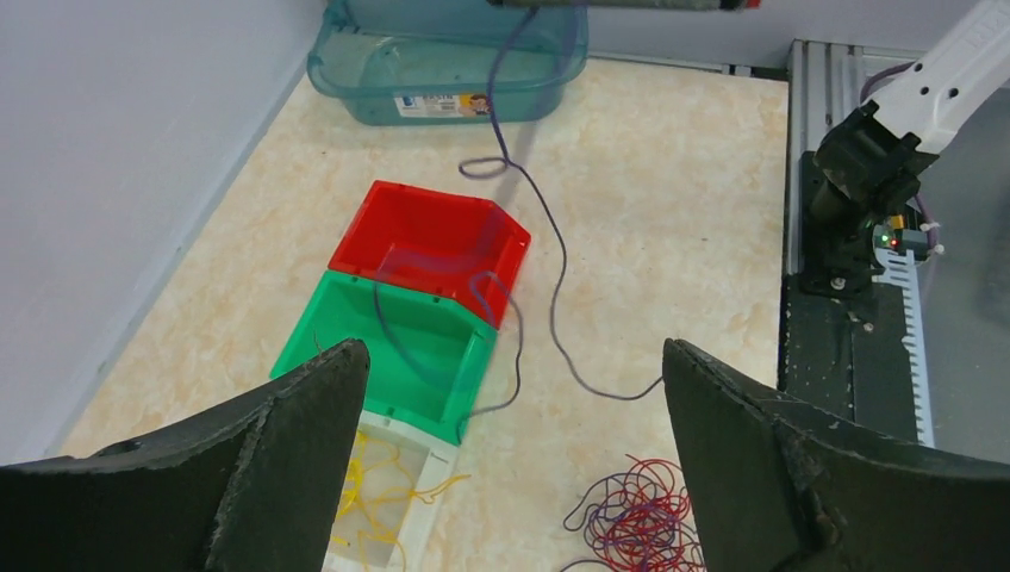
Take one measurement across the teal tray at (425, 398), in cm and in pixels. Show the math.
Physical size ≈ 18.4 cm
Opposite edges: (302, 316), (480, 382)
Size in the image = √((480 − 302)² + (382 − 316)²) = 190 px
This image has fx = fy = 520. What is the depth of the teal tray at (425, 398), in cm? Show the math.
Distance from the camera = focal length × physical size ÷ size in the image = 520 × 18.4 ÷ 190 = 50.4 cm
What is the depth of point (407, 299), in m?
0.50
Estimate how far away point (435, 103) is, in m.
0.66
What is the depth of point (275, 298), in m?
0.60
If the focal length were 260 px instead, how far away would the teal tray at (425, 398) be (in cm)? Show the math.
Distance from the camera = focal length × physical size ÷ size in the image = 260 × 18.4 ÷ 190 = 25.2 cm
